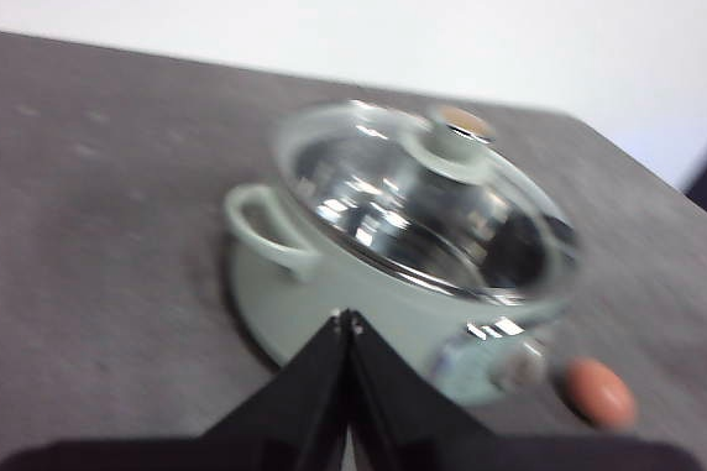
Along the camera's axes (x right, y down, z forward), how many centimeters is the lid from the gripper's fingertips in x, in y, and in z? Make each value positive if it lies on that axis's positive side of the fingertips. 2.3, -4.1, 37.3
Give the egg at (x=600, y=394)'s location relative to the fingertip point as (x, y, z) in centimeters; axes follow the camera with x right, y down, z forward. 20.6, 11.8, 32.5
